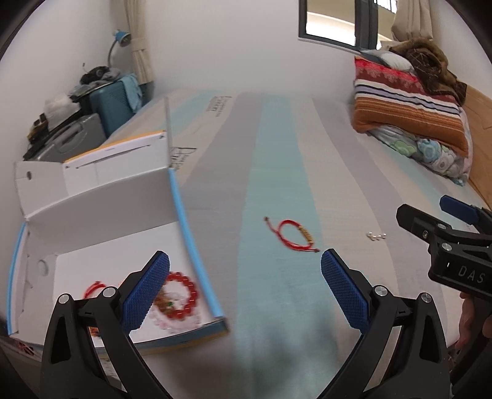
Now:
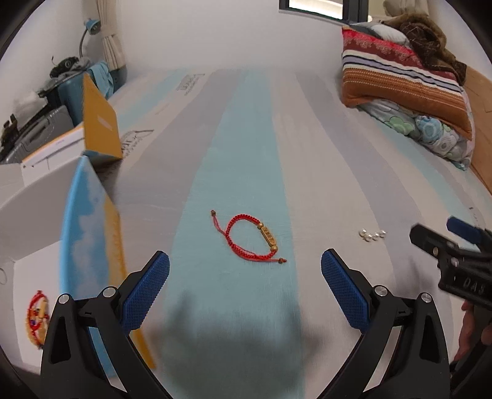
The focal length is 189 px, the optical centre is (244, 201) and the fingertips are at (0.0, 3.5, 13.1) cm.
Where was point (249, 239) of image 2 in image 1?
[294, 236]
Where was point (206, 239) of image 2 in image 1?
[263, 237]
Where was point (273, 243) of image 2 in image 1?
[310, 239]
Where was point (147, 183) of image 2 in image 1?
[205, 194]
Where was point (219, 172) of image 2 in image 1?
[264, 188]
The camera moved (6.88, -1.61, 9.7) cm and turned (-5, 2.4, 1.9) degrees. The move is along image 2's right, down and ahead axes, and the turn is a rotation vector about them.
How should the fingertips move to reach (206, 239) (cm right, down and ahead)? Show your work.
In image 1: (263, 237)
Lens distortion: small
Without the rotation = (263, 237) rotated by (5, -2.4, -1.9) degrees = (256, 220)
Shift in x = 256 − 206 = 50 px
Pixels from centre = 256 − 244 = 12 px
Depth = (focal length × move right − pixels from centre × move ahead) ÷ shift = (189 × 6.88 − 12 × 9.7) ÷ 50 = (1300.32 − 116.4) ÷ 50 = 1183.92 ÷ 50 = 23.7 cm
Right of the camera ≈ -4.9 cm
Down from the camera ≈ 4.9 cm
From the fingertips = (right, down, depth) − fingertips = (-4.9, 4.9, 23.7) − (0.0, 3.5, 13.1) = (-4.9, 1.4, 10.6) cm
Would the fingertips close on that exact spot? no
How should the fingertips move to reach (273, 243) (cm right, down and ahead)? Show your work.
In image 1: (310, 239)
Lens distortion: too large to triangulate
Depth ≈ 22.1 cm
Right of the camera = (x − centre x) × depth ÷ focal length = (273 − 244) × 22.1 ÷ 189 = 3.4 cm
Down from the camera = (y − centre y) × depth ÷ focal length = (243 − 201) × 22.1 ÷ 189 = 4.9 cm
From the fingertips = (right, down, depth) − fingertips = (3.4, 4.9, 22.1) − (0.0, 3.5, 13.1) = (3.4, 1.4, 9.0) cm
Would the fingertips close on that exact spot? no
